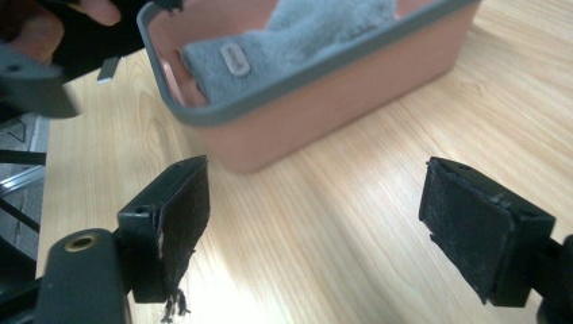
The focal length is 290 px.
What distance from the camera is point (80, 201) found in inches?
10.73

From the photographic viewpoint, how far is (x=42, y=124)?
135.3 cm

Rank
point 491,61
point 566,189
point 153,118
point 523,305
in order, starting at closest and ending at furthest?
point 523,305
point 566,189
point 491,61
point 153,118

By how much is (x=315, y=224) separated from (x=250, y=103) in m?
0.101

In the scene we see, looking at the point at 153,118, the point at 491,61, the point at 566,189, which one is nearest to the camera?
the point at 566,189

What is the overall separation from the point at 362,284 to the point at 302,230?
0.183 ft

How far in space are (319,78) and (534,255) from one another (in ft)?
0.508

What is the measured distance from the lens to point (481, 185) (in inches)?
2.91

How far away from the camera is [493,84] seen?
261mm

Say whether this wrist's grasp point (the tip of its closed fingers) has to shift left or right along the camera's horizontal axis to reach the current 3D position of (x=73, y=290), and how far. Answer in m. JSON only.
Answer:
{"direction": "left", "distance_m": 0.044}

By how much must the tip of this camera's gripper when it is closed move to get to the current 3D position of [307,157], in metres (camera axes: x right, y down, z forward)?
(0.010, -0.010, 0.143)

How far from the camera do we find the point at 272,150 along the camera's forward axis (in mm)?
241

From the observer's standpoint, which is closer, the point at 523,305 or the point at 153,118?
the point at 523,305

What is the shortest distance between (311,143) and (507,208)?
201 millimetres

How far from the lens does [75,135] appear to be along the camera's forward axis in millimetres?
328

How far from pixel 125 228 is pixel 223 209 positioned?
0.182 m

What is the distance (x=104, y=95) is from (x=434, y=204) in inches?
15.62

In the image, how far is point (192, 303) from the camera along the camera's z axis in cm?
20.5

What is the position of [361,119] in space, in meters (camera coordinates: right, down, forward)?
(0.069, -0.038, 0.267)

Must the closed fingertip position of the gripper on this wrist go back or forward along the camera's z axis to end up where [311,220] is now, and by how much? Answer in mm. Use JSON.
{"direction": "forward", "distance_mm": 110}

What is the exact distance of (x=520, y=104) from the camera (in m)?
0.244

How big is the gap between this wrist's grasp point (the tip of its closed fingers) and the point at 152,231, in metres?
0.063

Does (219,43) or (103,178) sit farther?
(103,178)

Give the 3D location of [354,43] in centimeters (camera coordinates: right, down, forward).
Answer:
(4.5, -7.7, 19.0)

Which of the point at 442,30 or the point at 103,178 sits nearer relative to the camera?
the point at 442,30

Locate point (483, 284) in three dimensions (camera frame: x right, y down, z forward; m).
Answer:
(0.048, 0.030, 0.072)

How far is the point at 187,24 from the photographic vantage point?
0.308 m
